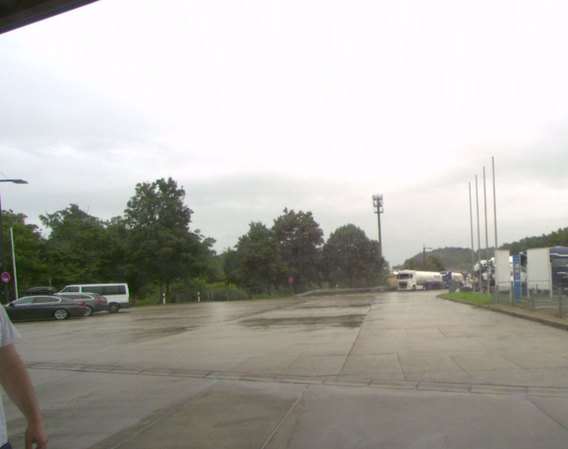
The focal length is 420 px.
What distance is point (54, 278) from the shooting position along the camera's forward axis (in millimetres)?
43162

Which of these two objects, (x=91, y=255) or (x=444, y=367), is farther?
(x=91, y=255)

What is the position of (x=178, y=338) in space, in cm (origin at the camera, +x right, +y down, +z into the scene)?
(-326, 376, 1456)

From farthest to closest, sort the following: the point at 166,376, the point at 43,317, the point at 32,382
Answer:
1. the point at 43,317
2. the point at 32,382
3. the point at 166,376

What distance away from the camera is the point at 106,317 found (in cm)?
2768

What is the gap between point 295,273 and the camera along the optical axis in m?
56.9

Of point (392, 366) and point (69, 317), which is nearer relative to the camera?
point (392, 366)

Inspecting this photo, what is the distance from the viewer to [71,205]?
294 feet

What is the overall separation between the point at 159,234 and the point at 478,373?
42301mm

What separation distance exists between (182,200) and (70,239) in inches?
409

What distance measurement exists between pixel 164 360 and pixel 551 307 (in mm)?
11799

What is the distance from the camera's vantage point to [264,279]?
5818cm

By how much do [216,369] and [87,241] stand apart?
42.1 metres

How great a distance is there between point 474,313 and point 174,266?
35835 millimetres

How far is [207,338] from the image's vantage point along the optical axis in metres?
14.3

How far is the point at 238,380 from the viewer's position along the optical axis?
742cm

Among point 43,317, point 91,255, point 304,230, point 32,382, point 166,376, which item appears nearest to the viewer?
point 166,376

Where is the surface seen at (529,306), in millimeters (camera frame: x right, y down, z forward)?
(10485, 3420, 15790)

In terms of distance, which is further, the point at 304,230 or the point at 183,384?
the point at 304,230

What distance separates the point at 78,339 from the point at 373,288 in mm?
52323

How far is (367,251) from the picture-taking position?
208ft

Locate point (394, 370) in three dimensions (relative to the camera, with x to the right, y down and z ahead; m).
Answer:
(2.00, 2.64, 7.14)

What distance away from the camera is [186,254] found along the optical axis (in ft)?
151
